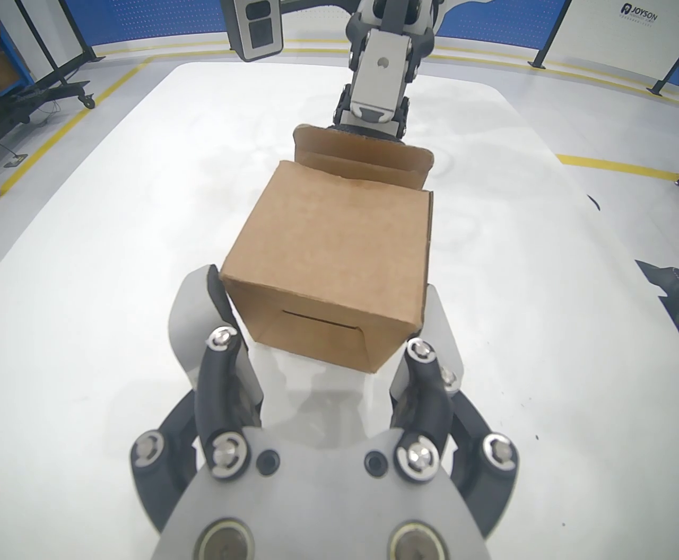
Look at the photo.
measured depth of the spot at (223, 154): 29 cm.
the black wheeled stand at (64, 86) observed depth: 157 cm.
the spot at (524, 29) distance to camera: 207 cm.
